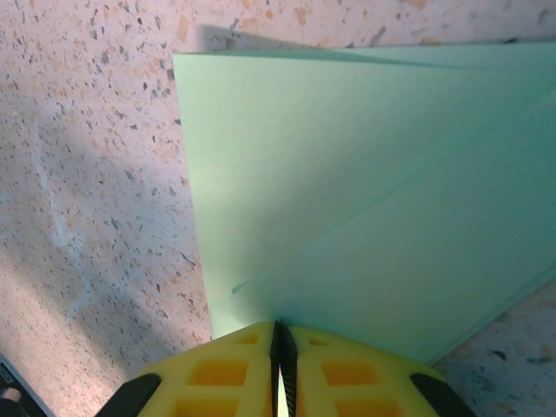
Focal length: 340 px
Of point 280,171 and point 232,296, nearest the camera position is point 280,171.
Of point 321,276 and point 129,321, nearest the camera position is point 321,276.
The distance of point 401,288 from point 321,276 is about 1.9 centimeters.
The Euclidean distance from point 129,321 to point 341,380 measures 11.3 centimeters.
The distance between the lens and point 401,288 is 7.2 centimeters.
In the real scene, point 181,82 and point 232,296 are separated by 6.3 centimeters, point to point.
The photo places point 341,380 at a depth of 7.0 centimeters.
Along the camera's viewing axis, point 181,82 is 8.4 centimeters out.
